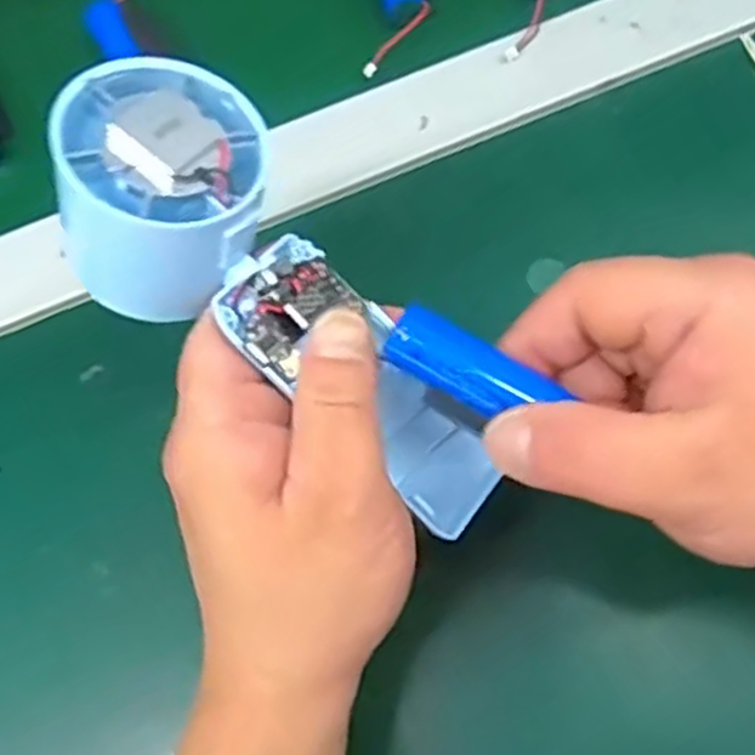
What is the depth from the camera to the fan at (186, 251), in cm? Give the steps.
Edge pixels: (116, 58), (452, 542)
True size parallel to the image plane ~ 16.8 cm
Size in pixels = sqrt((452 - 116)**2 + (542 - 58)**2) = 589 px
Focal length ~ 870 px
Distance = focal length * true size / size in pixels = 870 * 16.8 / 589 = 24.8 cm
